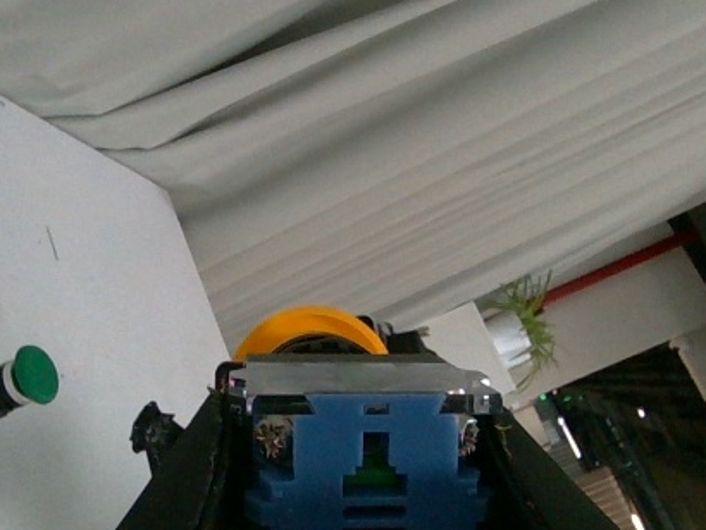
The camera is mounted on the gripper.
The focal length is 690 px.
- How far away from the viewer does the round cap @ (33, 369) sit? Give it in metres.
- 0.417 m or so.
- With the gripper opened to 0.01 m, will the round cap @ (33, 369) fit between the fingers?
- No
